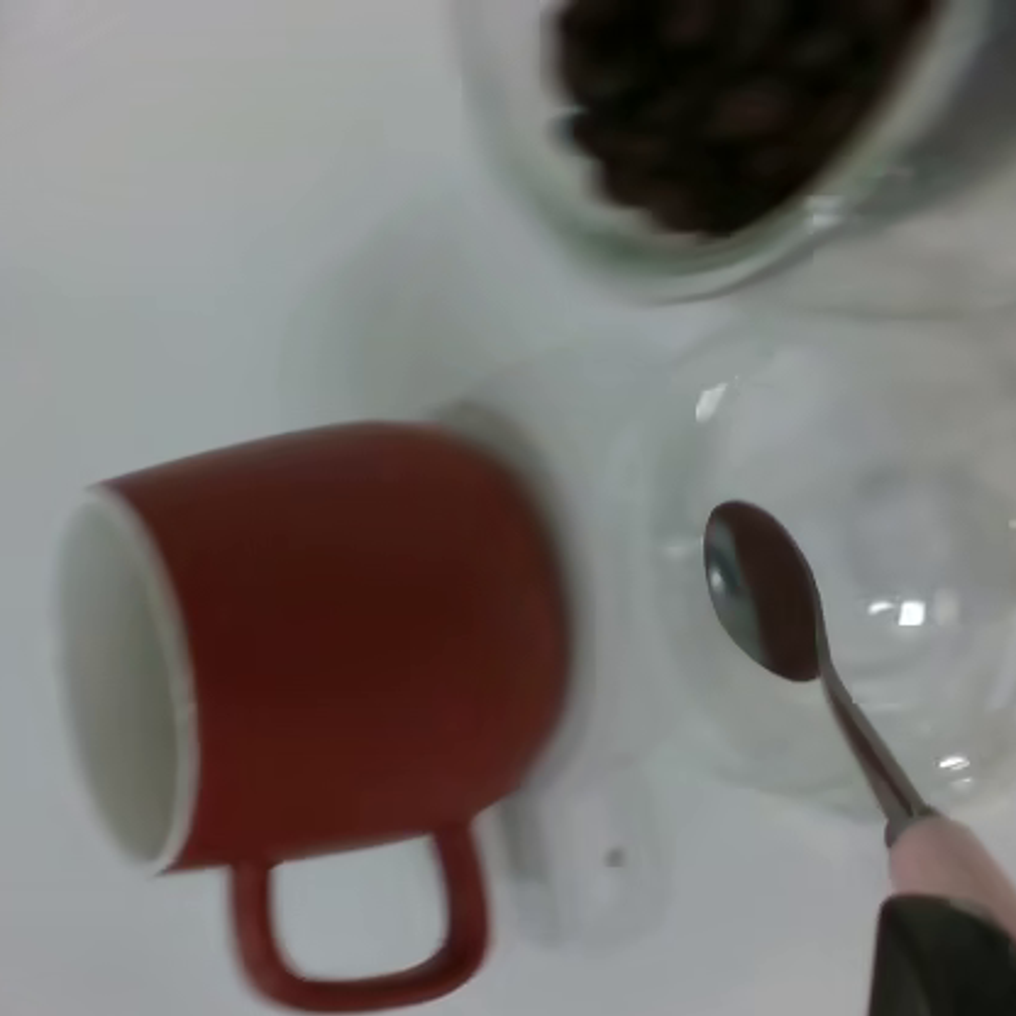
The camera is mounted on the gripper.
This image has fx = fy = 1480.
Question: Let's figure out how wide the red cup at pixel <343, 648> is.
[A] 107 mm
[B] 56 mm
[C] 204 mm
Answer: [A]

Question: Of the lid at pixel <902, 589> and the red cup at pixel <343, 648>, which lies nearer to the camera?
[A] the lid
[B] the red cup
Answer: [A]

